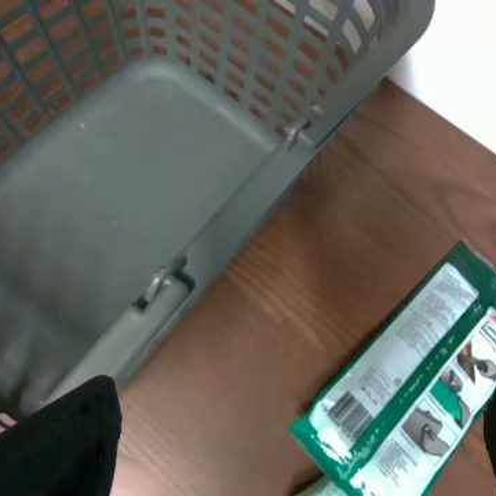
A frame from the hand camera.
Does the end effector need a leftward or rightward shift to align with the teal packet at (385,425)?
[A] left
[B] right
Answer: B
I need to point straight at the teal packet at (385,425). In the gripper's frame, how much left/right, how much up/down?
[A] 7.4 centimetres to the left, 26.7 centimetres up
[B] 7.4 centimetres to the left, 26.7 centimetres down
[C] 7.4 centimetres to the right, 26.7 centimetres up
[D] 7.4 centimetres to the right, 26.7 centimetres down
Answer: D
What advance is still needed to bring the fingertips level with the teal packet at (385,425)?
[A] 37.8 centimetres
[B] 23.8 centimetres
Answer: B
